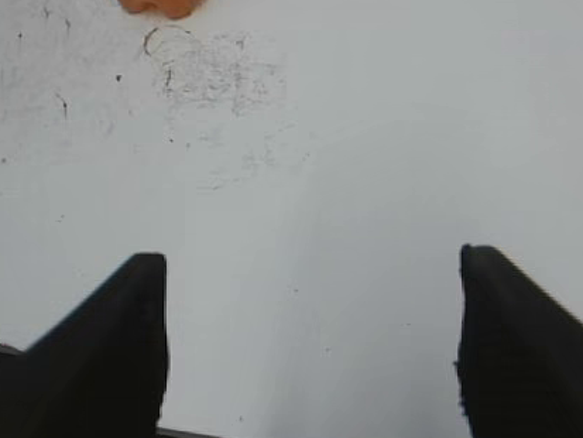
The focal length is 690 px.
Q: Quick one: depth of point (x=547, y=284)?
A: About 345 millimeters.
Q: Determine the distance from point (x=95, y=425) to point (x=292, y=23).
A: About 368 millimeters.
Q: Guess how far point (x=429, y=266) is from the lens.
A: About 351 millimeters.
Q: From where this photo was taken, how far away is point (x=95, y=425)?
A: About 91 millimeters.
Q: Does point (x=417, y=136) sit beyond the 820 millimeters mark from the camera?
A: No.
